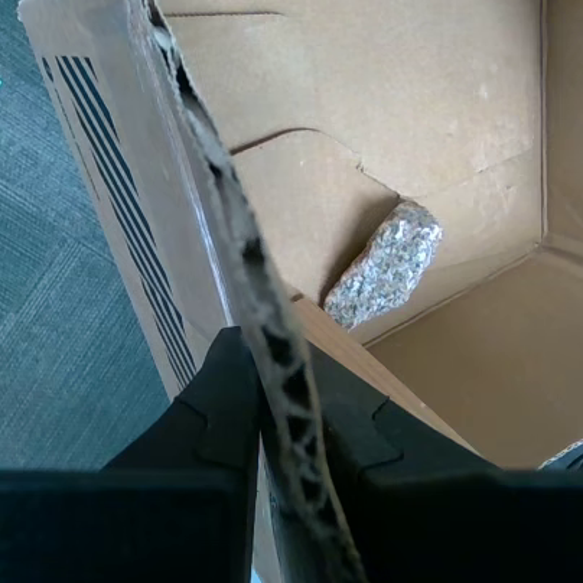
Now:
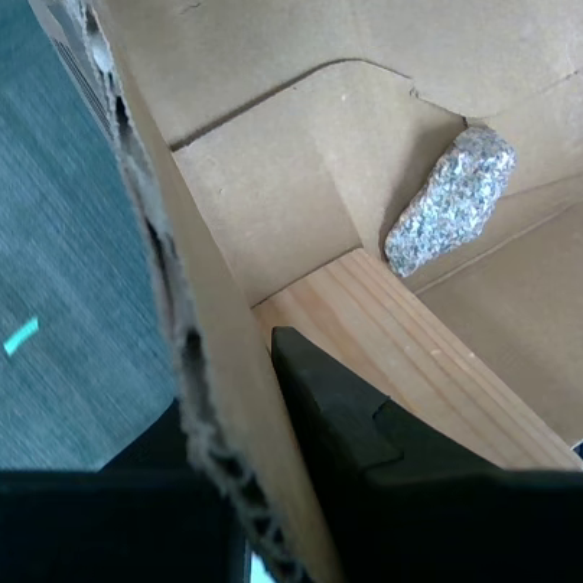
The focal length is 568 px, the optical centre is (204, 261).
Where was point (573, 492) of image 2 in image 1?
on the gripper
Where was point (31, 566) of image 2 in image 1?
on the gripper
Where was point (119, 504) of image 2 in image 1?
on the gripper
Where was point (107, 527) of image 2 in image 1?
on the gripper
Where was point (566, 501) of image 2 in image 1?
on the gripper
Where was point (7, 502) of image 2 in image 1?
on the gripper
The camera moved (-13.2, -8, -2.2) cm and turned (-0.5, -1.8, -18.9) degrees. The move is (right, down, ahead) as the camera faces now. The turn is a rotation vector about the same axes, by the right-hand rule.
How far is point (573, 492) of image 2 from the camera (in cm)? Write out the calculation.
In image 1: it moves with the camera, so can't triangulate
Depth ≈ 3.4 cm
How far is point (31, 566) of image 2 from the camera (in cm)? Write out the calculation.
In image 1: it moves with the camera, so can't triangulate
Depth ≈ 3.5 cm
